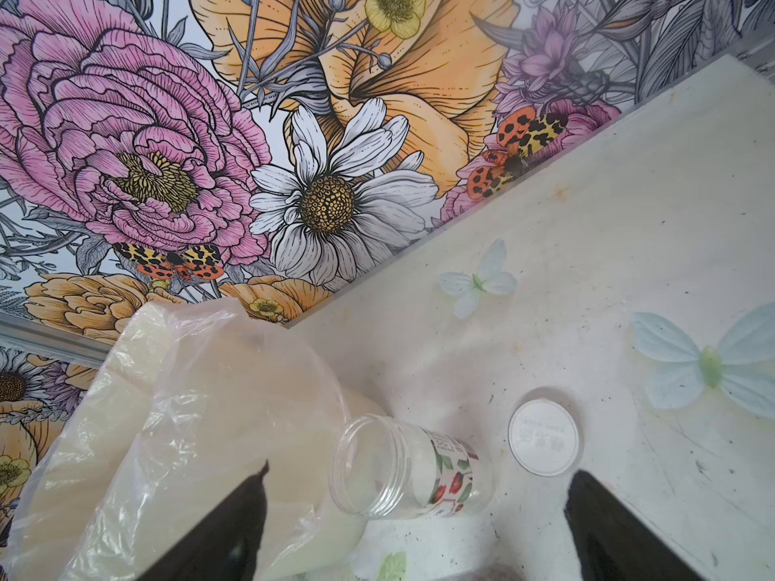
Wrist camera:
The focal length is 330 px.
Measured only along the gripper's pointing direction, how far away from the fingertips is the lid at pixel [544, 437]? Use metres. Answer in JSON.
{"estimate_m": 0.161}

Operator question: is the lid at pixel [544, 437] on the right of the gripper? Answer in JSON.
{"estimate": true}

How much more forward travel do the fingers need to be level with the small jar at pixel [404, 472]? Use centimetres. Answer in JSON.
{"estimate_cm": 9.0}

